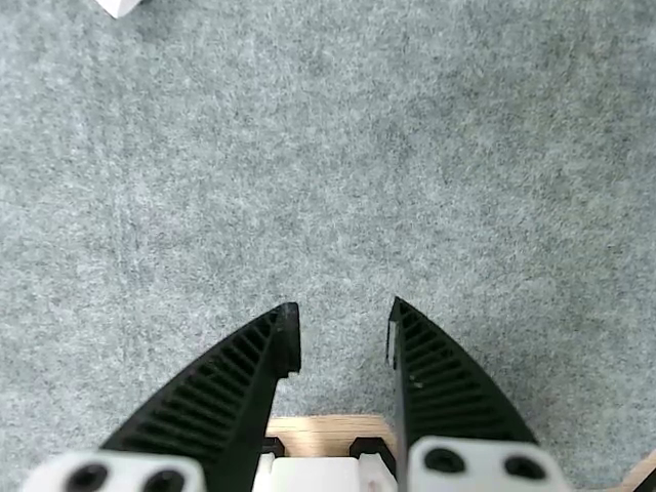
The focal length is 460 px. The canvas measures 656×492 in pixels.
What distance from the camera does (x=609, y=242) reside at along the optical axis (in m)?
0.211

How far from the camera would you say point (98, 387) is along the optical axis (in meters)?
0.240

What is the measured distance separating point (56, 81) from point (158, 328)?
119mm

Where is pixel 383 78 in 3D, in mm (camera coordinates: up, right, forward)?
(68, 28, 194)

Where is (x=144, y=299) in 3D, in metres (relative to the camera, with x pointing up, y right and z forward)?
(-0.028, -0.083, 0.225)

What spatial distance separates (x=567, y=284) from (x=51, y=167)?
0.240 meters

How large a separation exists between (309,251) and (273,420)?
94 millimetres

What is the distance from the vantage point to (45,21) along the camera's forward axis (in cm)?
19.1

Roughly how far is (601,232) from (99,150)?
22.5cm

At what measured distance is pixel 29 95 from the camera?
200mm

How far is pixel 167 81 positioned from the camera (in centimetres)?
19.7

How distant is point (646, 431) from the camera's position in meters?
0.237

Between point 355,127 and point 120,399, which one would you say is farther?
point 120,399

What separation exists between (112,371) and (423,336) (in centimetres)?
18.4

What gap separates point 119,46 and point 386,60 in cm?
11.0

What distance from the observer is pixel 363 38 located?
0.191 metres

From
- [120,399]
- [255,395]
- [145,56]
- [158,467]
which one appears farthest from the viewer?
[120,399]

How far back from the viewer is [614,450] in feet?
0.789

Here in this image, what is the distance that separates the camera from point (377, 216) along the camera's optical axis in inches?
8.29

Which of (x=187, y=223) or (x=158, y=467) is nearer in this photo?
(x=158, y=467)

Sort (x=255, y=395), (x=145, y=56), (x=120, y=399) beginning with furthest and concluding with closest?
(x=120, y=399) → (x=145, y=56) → (x=255, y=395)

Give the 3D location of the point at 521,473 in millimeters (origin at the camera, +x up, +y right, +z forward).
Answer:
(-36, 32, 73)

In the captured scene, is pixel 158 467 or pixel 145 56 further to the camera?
pixel 145 56
